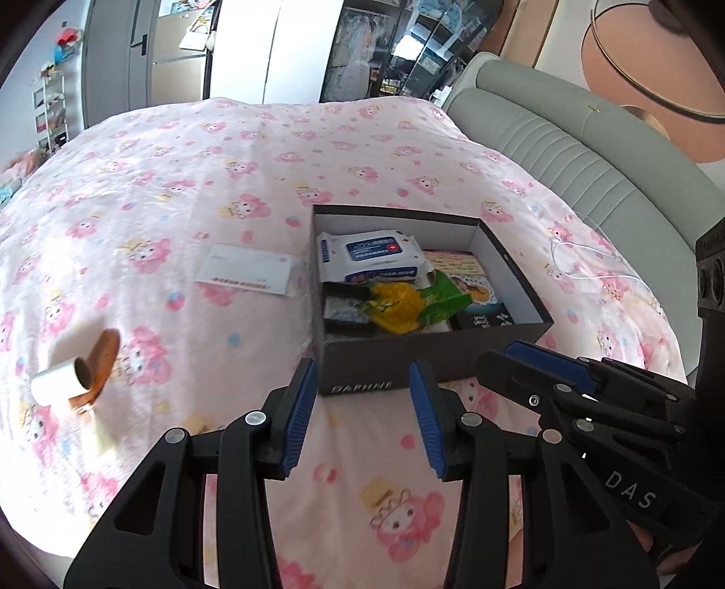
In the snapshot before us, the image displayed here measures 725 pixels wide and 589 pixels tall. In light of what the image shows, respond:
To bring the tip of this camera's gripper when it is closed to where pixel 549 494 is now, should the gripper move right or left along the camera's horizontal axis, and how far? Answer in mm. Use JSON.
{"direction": "right", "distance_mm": 45}

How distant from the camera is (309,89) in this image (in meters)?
1.49

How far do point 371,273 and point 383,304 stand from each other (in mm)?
64

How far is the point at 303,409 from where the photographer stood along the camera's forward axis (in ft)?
0.29

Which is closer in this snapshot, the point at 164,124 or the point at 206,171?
the point at 206,171

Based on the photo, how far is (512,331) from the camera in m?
0.29

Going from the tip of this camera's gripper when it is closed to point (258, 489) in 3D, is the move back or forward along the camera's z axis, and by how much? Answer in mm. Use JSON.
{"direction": "back", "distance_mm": 79}

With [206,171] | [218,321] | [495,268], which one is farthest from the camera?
[206,171]

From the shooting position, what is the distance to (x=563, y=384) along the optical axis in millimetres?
85

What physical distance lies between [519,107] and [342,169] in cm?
82.3

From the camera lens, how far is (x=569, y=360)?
0.11m

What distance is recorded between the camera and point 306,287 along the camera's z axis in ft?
1.31

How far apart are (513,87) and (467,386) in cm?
122.0

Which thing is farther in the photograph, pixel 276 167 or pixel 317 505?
pixel 276 167

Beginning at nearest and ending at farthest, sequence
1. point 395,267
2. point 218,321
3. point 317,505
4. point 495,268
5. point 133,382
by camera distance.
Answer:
point 317,505 < point 133,382 < point 218,321 < point 395,267 < point 495,268

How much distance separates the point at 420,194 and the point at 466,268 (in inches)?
10.76

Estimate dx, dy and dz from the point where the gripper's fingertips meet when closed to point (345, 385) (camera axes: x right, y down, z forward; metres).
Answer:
(-0.017, 0.065, 0.170)

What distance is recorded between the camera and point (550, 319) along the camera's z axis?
309mm

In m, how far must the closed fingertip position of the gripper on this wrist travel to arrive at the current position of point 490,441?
0.08

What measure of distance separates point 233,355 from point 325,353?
5.12 inches

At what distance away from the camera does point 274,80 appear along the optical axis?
1.38 m

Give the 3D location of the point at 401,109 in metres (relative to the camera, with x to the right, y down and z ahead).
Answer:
(0.166, -0.769, 0.963)

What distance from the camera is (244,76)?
50.85 inches

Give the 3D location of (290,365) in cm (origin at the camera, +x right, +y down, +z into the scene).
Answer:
(-8.2, 8.2, 31.2)

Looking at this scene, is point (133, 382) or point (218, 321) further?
point (218, 321)

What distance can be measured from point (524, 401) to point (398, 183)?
0.66 meters

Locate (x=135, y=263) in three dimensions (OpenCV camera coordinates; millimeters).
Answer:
(-357, -51, 333)
